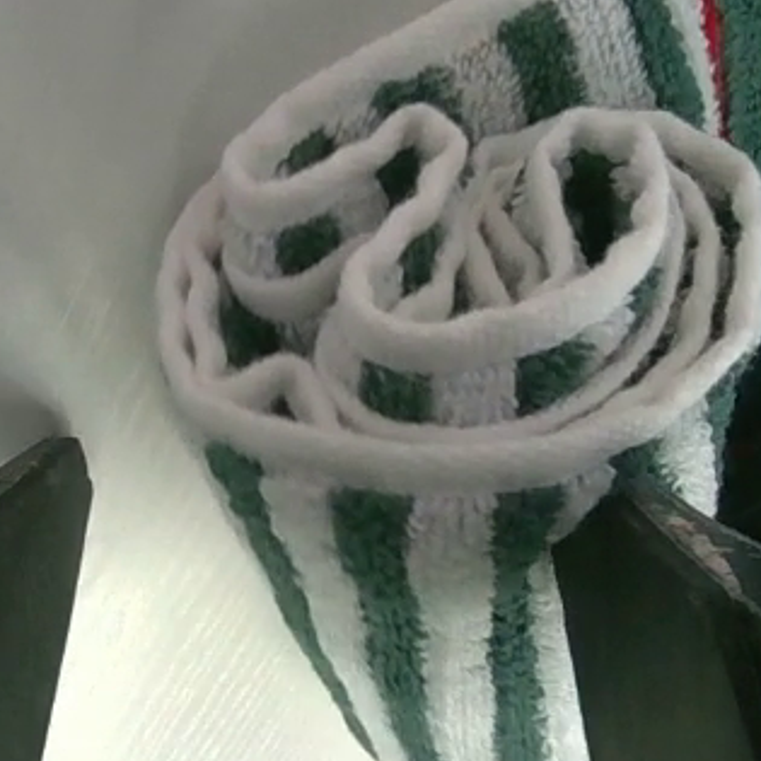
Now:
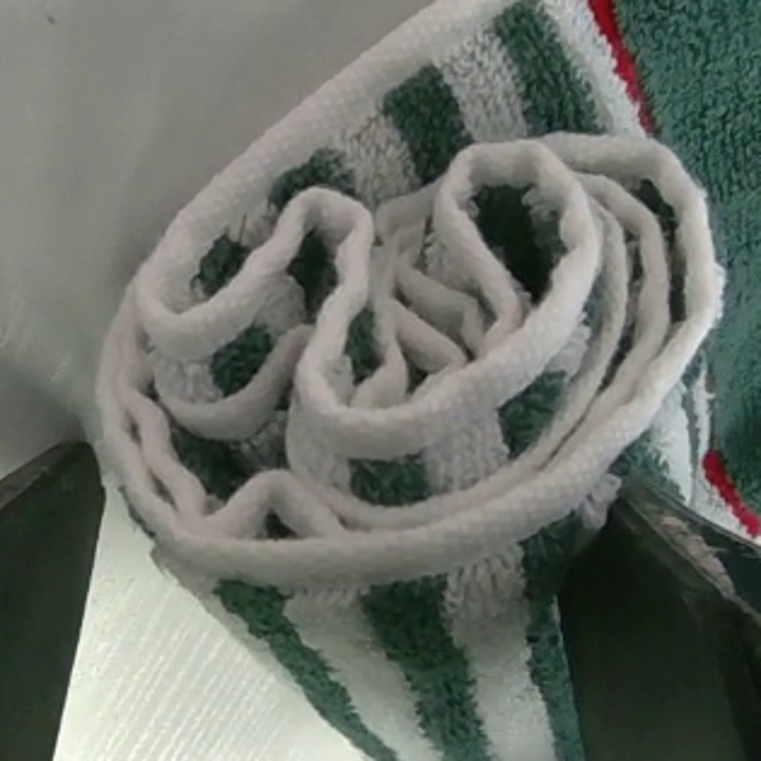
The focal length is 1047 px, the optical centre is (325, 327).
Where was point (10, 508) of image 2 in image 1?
on the gripper
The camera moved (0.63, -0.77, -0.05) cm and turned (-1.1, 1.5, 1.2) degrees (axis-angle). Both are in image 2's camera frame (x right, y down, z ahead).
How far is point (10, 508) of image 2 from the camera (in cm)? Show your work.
In image 1: it moves with the camera, so can't triangulate
Depth ≈ 11.2 cm
